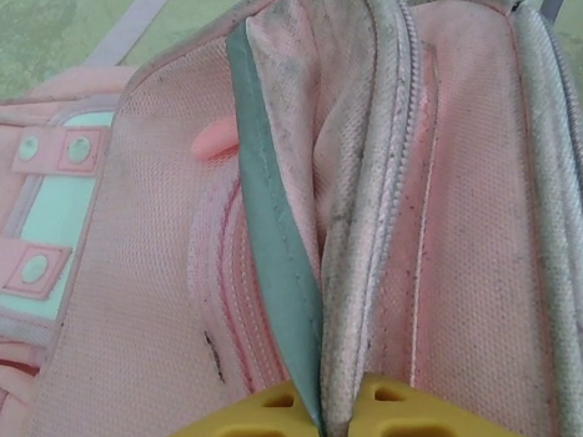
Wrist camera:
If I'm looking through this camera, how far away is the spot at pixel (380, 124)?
89 mm
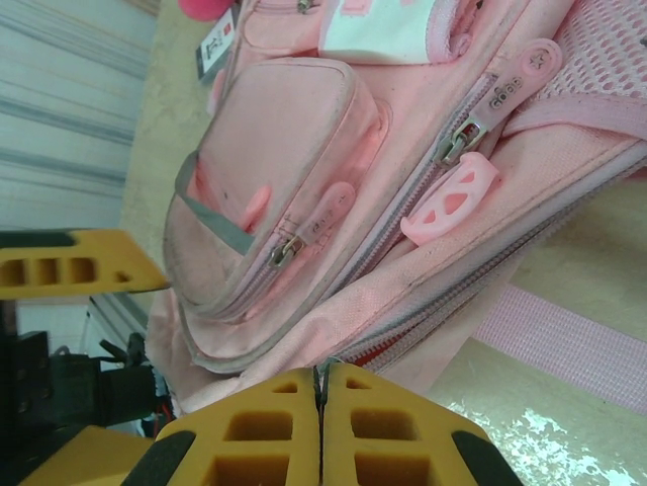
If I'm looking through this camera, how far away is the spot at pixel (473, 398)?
237 mm
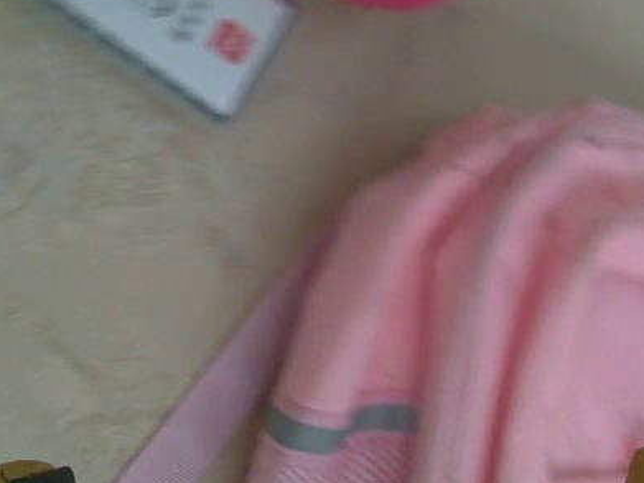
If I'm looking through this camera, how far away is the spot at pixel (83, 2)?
201 mm
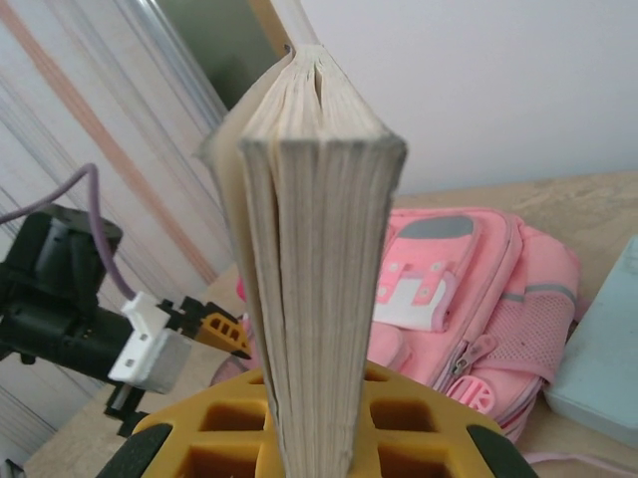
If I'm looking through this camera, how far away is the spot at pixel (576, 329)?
307 mm
